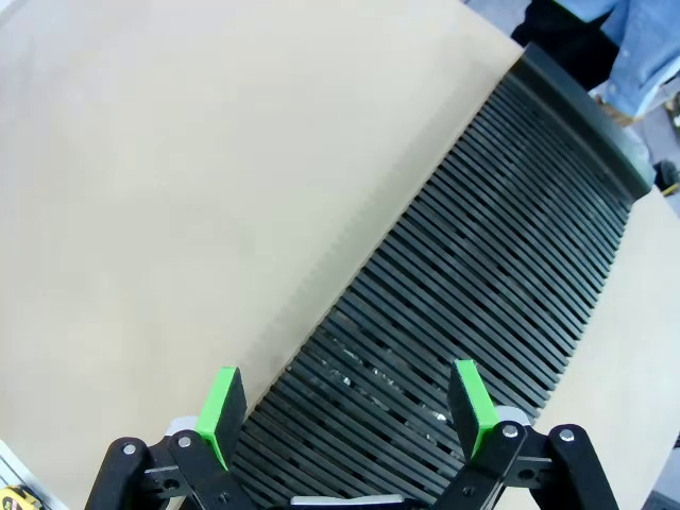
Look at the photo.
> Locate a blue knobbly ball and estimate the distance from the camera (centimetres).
No blue knobbly ball in view
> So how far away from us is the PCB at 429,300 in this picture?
Can't see any PCB
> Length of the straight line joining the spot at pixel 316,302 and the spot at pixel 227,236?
7.5 cm
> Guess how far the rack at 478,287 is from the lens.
25.3 cm
